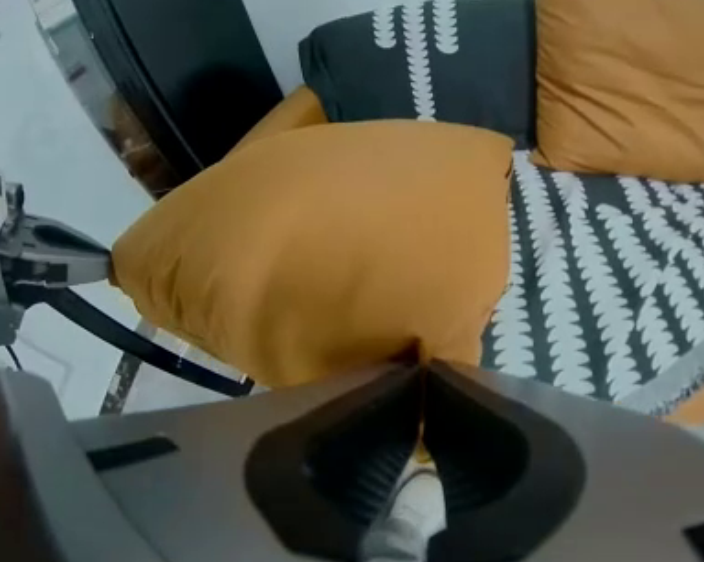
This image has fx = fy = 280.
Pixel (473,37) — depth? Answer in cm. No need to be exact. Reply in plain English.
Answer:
37 cm.
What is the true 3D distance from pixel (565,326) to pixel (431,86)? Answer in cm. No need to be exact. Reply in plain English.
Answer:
It's about 53 cm.
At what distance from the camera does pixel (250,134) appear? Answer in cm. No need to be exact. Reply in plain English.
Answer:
Approximately 48 cm.
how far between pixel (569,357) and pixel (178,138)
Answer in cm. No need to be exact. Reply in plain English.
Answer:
Roughly 78 cm in a straight line.
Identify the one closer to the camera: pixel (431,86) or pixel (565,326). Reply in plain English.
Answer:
Closer: pixel (565,326)
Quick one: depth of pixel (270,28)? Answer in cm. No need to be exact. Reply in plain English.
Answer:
55 cm, roughly.
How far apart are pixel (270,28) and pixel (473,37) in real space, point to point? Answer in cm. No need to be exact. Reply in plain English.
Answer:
approx 53 cm
